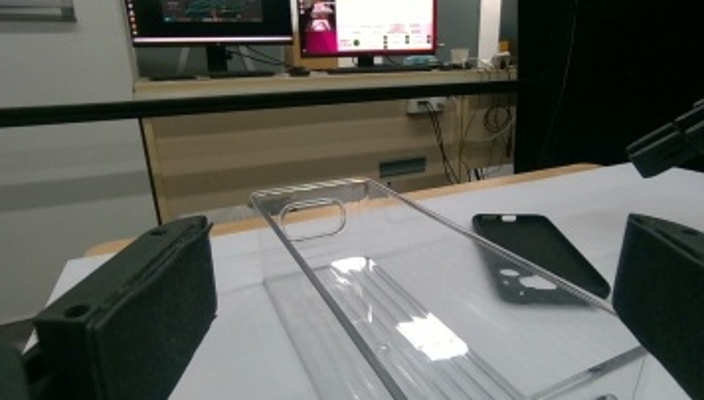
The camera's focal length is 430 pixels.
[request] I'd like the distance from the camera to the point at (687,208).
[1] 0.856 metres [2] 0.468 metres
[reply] 2
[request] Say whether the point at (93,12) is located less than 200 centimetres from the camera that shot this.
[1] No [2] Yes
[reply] 2
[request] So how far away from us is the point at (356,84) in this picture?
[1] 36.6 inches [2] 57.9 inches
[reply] 2
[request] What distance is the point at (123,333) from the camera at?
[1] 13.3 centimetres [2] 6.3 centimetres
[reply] 2
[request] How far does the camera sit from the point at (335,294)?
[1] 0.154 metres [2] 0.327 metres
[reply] 2
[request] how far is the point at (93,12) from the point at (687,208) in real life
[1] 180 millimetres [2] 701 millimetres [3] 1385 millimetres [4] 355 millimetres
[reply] 3
